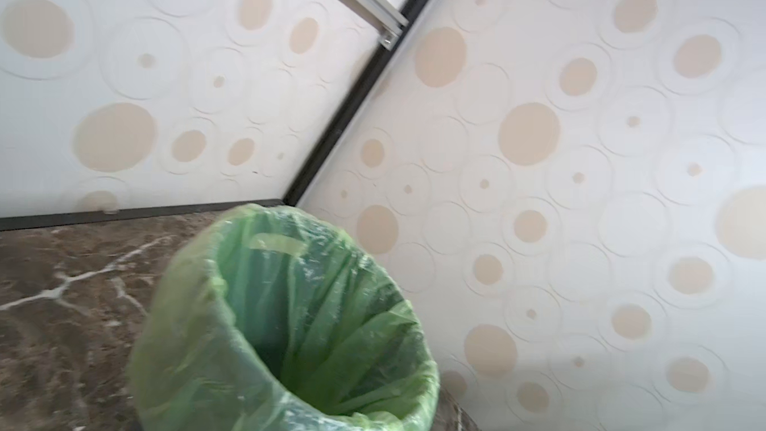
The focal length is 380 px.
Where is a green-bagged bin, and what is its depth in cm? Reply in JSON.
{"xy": [322, 368], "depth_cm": 38.8}
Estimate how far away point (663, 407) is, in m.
0.654
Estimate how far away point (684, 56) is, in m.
0.585
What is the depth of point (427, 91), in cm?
77.6
